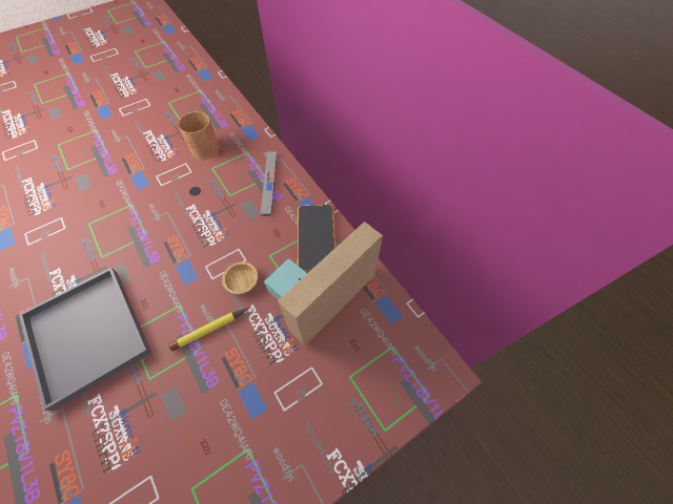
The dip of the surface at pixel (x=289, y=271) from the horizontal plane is 0 degrees.
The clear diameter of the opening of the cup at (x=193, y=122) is 60 millimeters.
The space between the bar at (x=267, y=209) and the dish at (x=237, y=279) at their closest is 112 millimeters.
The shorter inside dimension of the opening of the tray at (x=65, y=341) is 140 millimeters.
